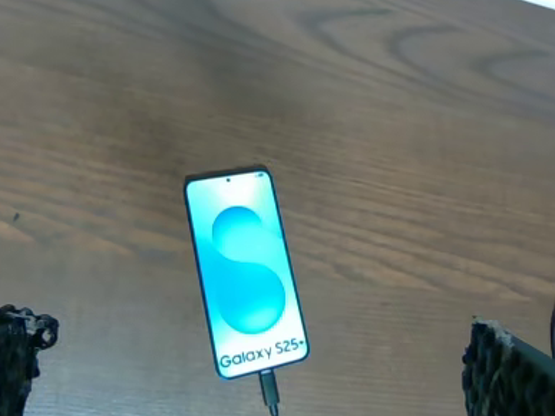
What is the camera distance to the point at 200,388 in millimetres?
356

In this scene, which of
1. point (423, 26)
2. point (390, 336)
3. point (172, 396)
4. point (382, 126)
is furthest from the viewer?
point (423, 26)

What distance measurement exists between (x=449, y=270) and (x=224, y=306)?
8.47 inches

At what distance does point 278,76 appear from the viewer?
0.436 meters

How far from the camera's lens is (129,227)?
0.367 metres

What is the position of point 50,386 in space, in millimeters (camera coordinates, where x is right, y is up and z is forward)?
(-161, -127, 327)

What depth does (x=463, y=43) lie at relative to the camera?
512mm

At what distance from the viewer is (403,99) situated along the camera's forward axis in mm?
471

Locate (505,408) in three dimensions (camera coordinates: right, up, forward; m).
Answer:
(0.043, -0.038, 0.091)

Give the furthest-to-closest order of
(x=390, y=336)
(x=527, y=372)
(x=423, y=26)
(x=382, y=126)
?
(x=423, y=26) > (x=382, y=126) > (x=390, y=336) > (x=527, y=372)

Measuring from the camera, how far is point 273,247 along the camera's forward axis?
38.7 cm

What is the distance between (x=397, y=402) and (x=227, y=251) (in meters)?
0.191

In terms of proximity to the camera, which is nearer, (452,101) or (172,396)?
(172,396)

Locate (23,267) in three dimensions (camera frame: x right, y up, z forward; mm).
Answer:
(-189, -44, 338)

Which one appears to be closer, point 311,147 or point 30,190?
point 30,190

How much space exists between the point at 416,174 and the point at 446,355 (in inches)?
6.55

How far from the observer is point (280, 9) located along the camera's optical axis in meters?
0.454

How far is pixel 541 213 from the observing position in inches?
19.22

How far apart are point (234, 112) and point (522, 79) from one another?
1.106 ft

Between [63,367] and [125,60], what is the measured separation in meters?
0.253

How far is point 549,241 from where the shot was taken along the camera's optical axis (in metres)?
0.483

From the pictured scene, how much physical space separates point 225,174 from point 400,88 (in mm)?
209

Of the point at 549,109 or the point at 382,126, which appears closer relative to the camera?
the point at 382,126
